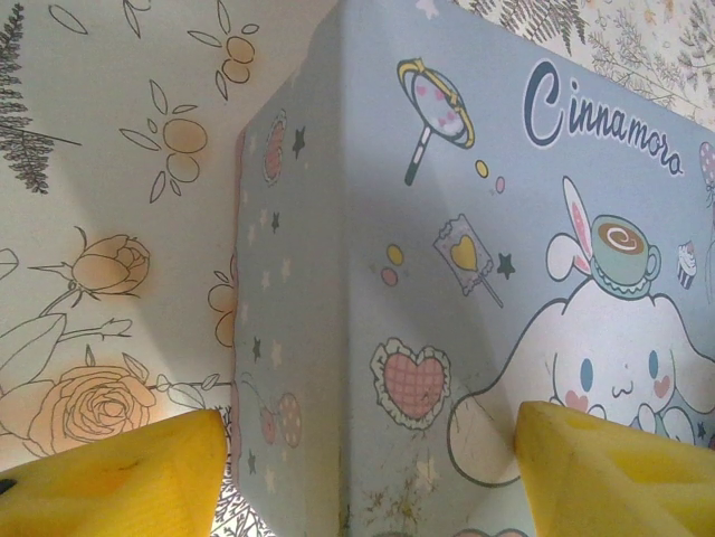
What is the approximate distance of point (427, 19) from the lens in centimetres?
9.3

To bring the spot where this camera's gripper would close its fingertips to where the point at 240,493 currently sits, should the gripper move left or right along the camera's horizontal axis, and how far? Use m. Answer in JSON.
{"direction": "left", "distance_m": 0.037}

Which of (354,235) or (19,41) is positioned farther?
(19,41)

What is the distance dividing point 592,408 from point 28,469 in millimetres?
124

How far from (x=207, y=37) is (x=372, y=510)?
143 mm

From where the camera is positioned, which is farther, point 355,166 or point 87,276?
point 87,276

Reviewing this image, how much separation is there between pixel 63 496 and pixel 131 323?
0.064 m

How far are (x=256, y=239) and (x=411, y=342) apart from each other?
6.1cm

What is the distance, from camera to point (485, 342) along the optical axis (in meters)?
0.096

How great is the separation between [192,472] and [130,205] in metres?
0.080

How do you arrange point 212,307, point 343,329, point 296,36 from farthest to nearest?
point 296,36, point 212,307, point 343,329

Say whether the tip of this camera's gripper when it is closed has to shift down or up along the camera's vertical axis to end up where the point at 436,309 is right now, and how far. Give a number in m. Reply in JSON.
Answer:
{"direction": "up", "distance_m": 0.026}

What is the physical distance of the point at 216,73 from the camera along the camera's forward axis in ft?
0.461

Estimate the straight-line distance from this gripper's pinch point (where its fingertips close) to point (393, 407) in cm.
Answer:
1.5

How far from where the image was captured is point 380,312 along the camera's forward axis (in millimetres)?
82

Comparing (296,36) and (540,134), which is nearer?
(540,134)

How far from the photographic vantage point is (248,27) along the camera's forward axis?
0.148m

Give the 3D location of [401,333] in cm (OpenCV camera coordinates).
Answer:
(0.8, 1.2, 8.4)

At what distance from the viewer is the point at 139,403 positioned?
12.2 cm

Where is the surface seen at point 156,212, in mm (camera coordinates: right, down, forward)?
(-60, -17, 128)

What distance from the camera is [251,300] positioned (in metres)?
0.125

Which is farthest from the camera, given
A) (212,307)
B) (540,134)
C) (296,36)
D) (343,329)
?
(296,36)

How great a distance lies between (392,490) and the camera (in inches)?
3.16

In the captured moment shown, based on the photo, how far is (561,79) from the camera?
0.374ft

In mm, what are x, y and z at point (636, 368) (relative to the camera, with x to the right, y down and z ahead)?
(81, 29, 127)

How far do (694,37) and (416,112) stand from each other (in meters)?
0.401

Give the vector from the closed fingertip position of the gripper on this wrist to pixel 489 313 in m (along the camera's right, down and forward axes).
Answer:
(0.027, -0.024, 0.003)
